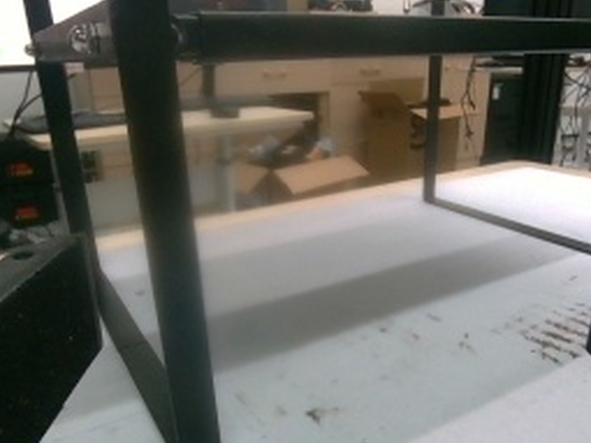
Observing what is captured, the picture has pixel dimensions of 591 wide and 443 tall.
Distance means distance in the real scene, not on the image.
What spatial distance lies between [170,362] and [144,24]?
10.0 cm

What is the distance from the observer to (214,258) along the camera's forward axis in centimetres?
36.6

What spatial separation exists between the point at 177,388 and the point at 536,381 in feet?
0.518

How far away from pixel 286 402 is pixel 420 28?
0.513 ft

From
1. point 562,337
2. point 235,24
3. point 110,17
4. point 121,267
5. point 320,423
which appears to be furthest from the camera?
point 121,267

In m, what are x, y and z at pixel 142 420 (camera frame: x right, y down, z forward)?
(-0.062, 0.081, 0.202)

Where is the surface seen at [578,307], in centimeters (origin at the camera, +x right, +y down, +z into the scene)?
(16.1, 4.9, 28.5)

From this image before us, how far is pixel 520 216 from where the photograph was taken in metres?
0.450

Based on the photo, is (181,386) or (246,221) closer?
(181,386)

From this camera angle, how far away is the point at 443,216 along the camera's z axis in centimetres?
45.3

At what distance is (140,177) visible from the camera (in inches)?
5.57

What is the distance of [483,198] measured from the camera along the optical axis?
19.95 inches

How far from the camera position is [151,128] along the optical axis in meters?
0.138

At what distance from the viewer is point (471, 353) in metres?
0.243

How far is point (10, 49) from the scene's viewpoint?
4.480ft

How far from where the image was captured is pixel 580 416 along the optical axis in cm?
19.9

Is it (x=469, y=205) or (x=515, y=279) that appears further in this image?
(x=469, y=205)

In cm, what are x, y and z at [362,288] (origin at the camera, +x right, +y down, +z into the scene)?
(4.2, 4.2, 31.5)

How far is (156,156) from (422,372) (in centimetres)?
15.8

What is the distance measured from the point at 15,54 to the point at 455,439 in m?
1.542

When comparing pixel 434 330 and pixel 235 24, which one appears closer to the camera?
pixel 235 24

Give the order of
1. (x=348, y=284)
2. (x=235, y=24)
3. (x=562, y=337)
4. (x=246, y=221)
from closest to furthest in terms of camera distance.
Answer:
(x=235, y=24), (x=562, y=337), (x=348, y=284), (x=246, y=221)

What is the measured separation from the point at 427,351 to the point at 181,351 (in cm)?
13.4
